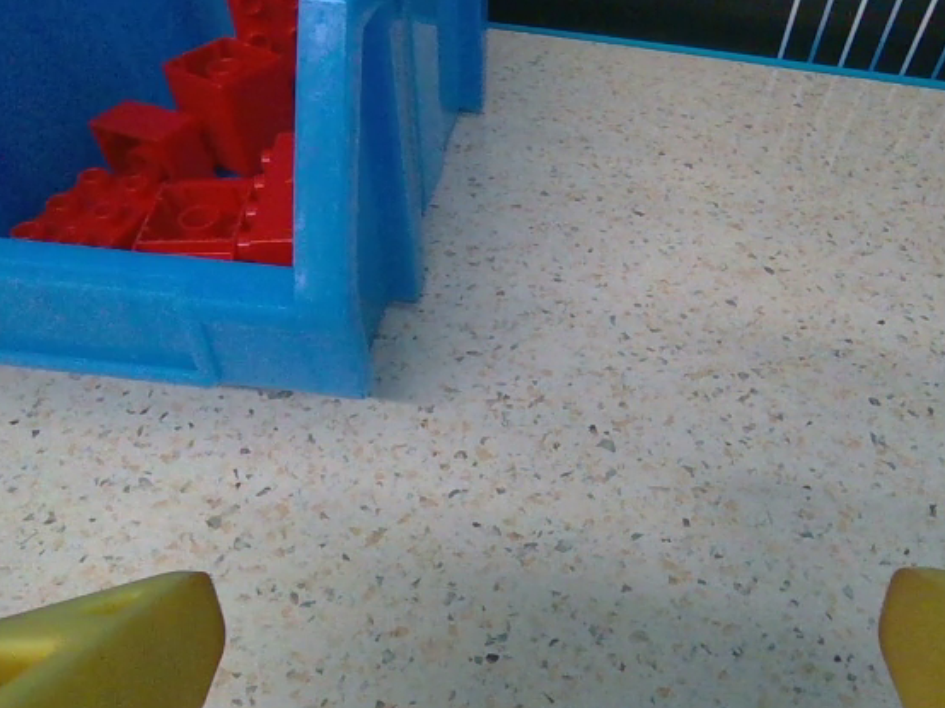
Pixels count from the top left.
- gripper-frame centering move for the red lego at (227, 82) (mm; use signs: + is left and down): +117, -55
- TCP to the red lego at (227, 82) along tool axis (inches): 7.7
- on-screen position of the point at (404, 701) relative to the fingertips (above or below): below
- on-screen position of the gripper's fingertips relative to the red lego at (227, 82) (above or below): below
